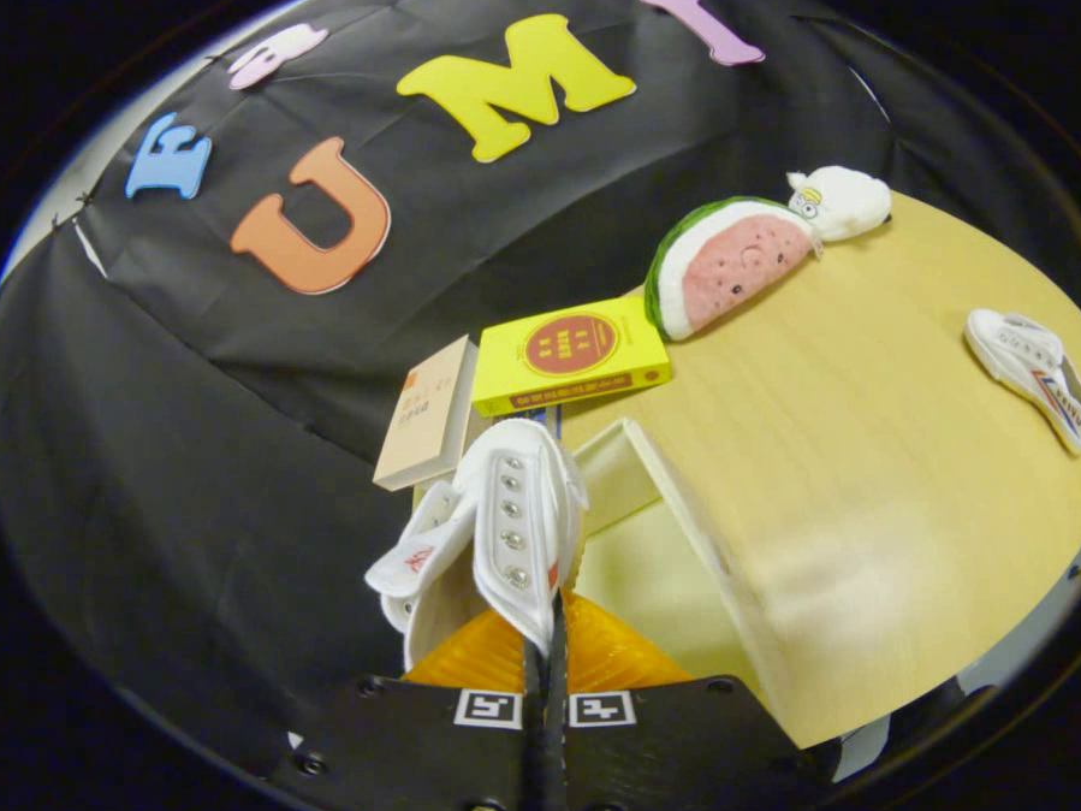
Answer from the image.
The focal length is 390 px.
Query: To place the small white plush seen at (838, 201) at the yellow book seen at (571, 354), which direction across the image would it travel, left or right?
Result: Left
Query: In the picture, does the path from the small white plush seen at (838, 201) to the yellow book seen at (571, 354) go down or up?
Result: Down
